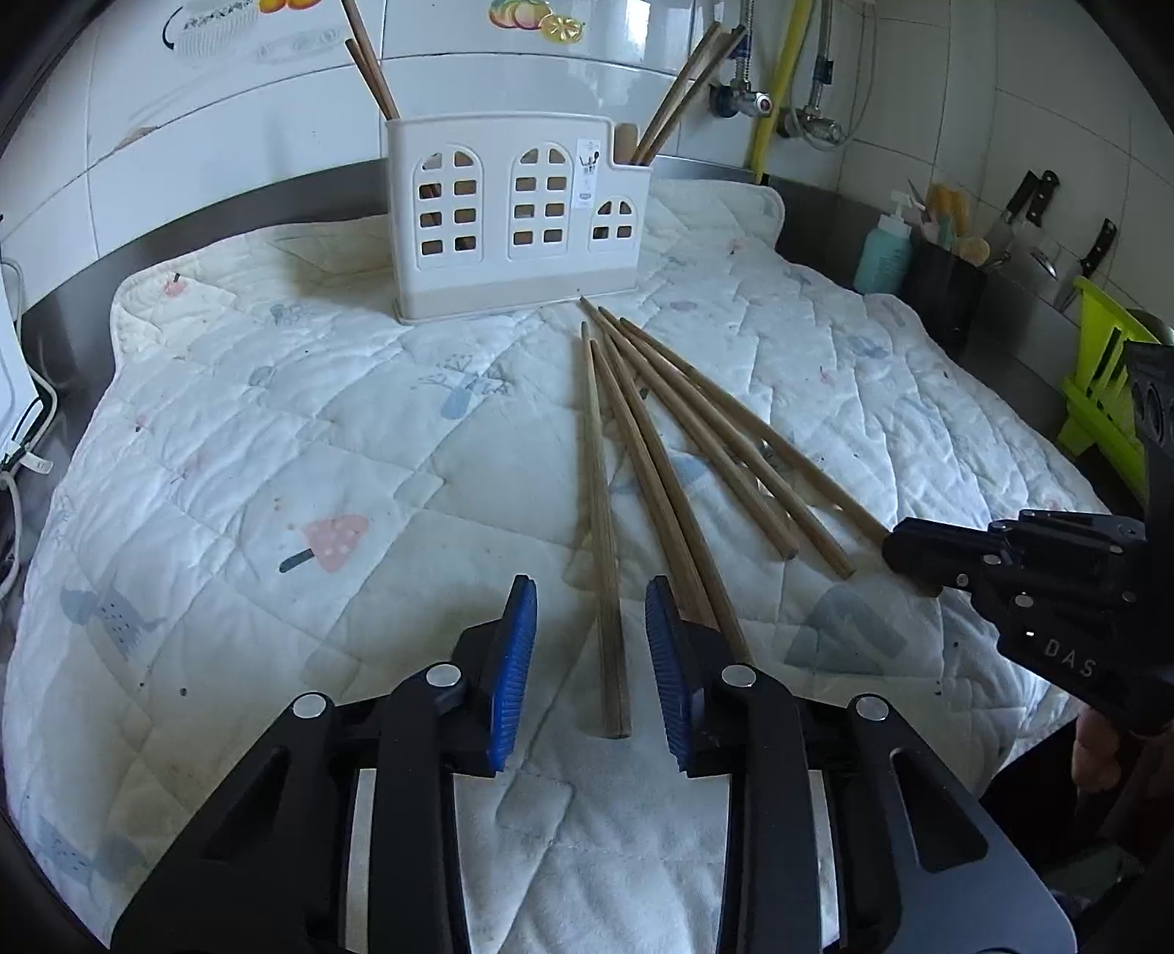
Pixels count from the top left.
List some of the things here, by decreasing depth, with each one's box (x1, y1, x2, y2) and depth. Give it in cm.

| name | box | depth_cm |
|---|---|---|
| teal pump bottle | [853, 191, 913, 294] | 43.9 |
| black utensil holder | [898, 240, 988, 360] | 39.5 |
| white plastic utensil holder | [387, 113, 650, 321] | 25.2 |
| wooden chopstick | [620, 319, 855, 579] | 19.7 |
| wooden chopstick | [597, 306, 798, 560] | 16.8 |
| wooden chopstick | [622, 321, 890, 546] | 16.5 |
| wooden chopstick | [590, 341, 715, 626] | 14.2 |
| wooden chopstick | [581, 321, 631, 738] | 11.6 |

